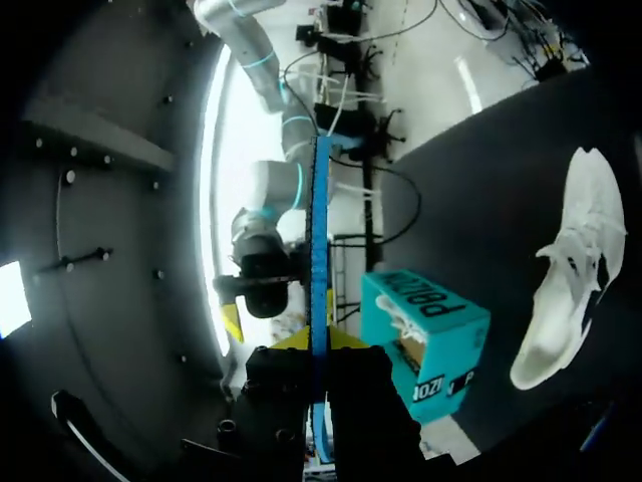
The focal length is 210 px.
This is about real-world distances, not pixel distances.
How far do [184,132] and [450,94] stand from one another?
134.77 inches

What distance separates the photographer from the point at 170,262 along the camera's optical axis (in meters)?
2.606

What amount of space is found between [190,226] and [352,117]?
2548 millimetres

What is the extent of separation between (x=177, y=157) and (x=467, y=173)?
3446 mm

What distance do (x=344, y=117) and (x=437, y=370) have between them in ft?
7.081

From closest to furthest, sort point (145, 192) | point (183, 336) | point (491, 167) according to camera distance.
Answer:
point (491, 167) < point (145, 192) < point (183, 336)

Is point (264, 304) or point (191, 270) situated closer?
point (264, 304)

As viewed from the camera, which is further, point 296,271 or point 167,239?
point 167,239

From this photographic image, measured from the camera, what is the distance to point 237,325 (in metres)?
0.173

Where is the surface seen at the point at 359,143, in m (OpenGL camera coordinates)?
(0.400, 1.119, -2.064)

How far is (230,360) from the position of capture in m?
3.210

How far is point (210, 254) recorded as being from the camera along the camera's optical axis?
2.780 m

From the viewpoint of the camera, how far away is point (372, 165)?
3003 millimetres

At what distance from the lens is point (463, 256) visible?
38.4 centimetres

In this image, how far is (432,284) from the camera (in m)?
0.491

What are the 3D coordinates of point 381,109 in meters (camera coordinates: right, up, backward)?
(0.797, 1.843, -2.339)

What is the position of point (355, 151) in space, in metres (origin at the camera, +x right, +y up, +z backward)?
(0.384, 1.109, -2.255)

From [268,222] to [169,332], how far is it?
3.363 metres

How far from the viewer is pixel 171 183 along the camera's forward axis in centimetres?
246.3

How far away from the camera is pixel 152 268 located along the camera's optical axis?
2.318m

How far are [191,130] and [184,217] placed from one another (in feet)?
4.487

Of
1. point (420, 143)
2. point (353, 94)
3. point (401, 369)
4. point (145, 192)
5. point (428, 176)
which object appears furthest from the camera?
point (353, 94)

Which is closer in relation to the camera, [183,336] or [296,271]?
[296,271]
